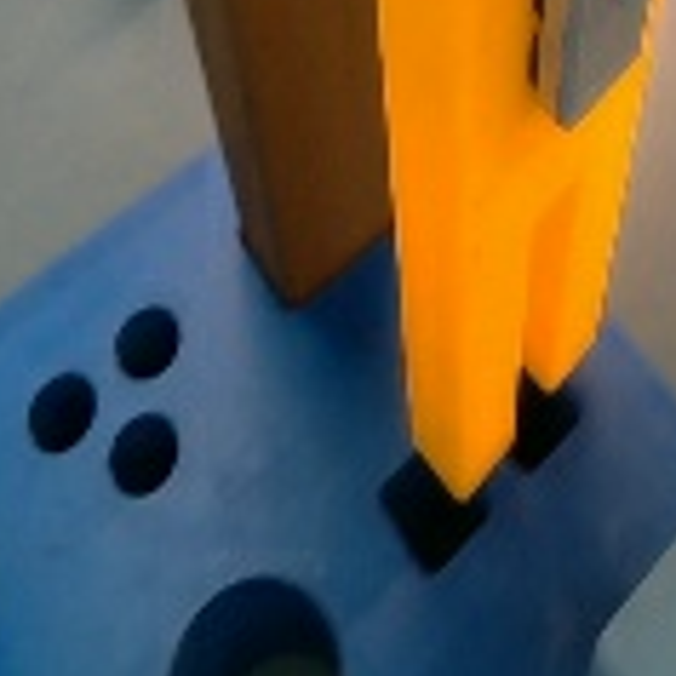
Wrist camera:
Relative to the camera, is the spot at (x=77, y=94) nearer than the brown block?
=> no
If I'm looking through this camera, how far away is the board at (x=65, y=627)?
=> 241 mm
